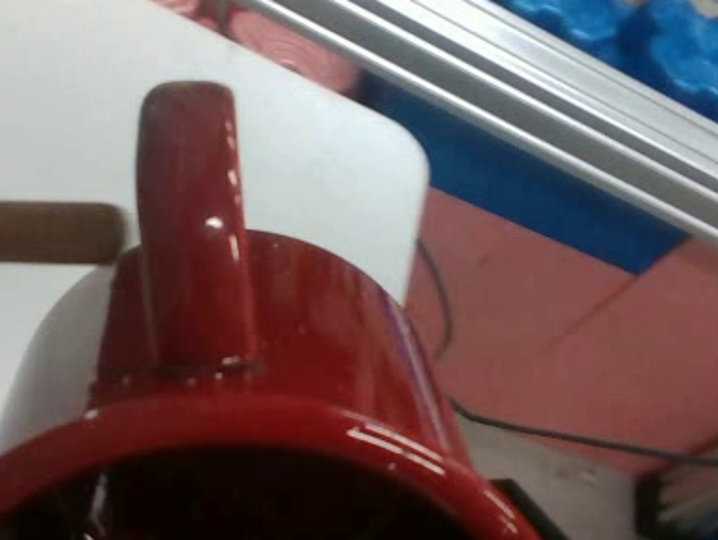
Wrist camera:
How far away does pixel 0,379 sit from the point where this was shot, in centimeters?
approximately 46.6cm
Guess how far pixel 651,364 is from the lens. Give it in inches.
approximately 45.8in
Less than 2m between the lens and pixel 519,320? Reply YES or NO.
YES
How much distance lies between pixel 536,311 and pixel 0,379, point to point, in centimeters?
approximately 72.4cm
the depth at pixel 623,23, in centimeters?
approximately 97.2cm
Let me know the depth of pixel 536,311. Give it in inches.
approximately 43.9in
